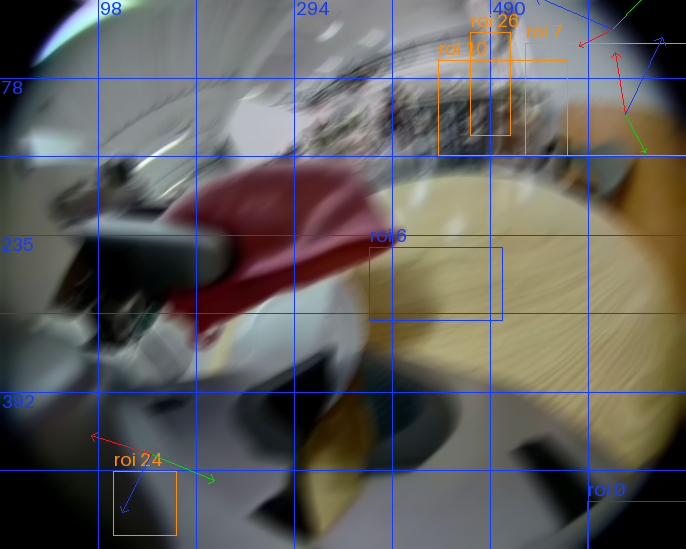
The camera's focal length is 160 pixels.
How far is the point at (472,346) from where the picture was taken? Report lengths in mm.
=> 83 mm.
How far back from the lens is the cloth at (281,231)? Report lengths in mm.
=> 97 mm.
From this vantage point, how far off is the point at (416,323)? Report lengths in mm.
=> 111 mm.
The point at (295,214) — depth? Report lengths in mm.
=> 99 mm.
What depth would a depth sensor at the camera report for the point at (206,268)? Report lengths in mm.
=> 80 mm.
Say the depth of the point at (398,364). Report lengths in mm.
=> 62 mm.
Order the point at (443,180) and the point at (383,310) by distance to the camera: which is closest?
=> The point at (383,310).
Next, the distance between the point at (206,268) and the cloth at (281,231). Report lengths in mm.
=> 53 mm.
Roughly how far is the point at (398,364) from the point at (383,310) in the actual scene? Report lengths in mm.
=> 69 mm.
